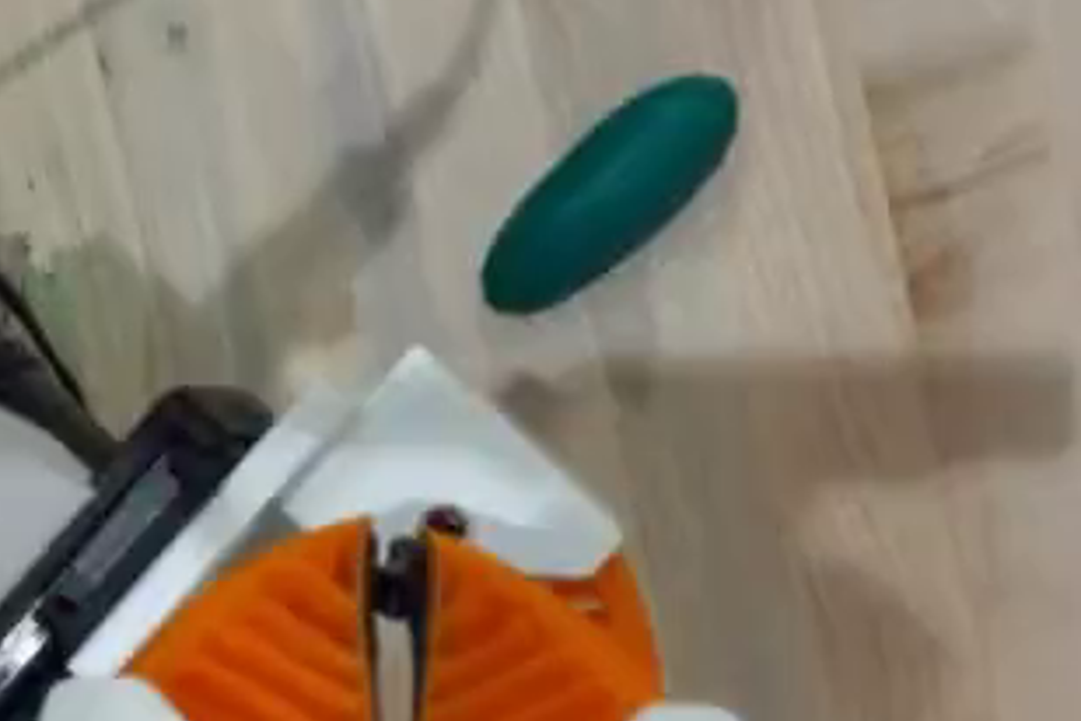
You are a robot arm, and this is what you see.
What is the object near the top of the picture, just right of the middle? A smooth, dark green, elongated oval object
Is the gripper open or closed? It looks closed or nearly closed, with only a narrow gap between its two halves.
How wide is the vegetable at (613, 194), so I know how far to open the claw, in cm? Just about 3.5 cm.
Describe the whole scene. A smooth, dark green oval object lies on a light wooden surface. Ribbed orange gripper parts and a white piece come in from the bottom of the picture, with a black and white device at the lower left. Soft shadows fall across the wood.
